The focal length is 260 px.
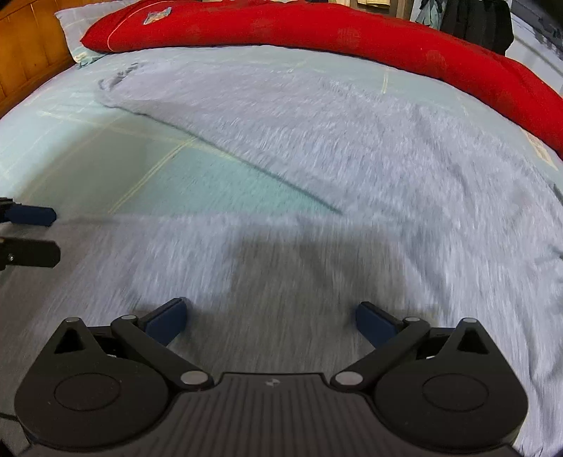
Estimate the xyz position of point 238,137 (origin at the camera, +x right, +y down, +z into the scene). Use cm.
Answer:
(-3.9, -10.6, 24.6)

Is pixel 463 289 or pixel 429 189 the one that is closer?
pixel 463 289

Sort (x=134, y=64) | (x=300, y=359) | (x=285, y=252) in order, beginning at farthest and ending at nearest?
(x=134, y=64) > (x=285, y=252) > (x=300, y=359)

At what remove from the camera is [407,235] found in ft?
0.565

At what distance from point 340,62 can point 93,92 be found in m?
0.516

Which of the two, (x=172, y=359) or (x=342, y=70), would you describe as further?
(x=342, y=70)

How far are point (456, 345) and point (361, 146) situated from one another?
0.704ft

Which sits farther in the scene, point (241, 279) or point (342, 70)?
point (342, 70)

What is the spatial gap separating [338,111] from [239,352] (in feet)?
0.919

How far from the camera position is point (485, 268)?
0.153 metres

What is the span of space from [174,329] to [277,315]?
0.189 feet

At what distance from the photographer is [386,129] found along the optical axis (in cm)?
25.7

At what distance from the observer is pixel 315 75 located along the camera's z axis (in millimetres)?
359

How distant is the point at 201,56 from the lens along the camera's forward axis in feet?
1.505

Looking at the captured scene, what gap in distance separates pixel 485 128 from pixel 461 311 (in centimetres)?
39.1

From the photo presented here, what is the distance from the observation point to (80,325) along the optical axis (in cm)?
7.2

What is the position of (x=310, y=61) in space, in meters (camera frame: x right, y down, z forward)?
(0.065, -0.352, 0.417)

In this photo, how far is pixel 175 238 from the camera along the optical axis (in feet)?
0.577

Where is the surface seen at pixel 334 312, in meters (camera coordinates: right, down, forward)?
(0.032, 0.040, 0.144)

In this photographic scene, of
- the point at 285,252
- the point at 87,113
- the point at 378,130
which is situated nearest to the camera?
the point at 285,252

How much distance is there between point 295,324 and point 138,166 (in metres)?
0.210

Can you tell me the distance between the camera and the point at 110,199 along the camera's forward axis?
202mm

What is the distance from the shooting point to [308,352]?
13.2 centimetres
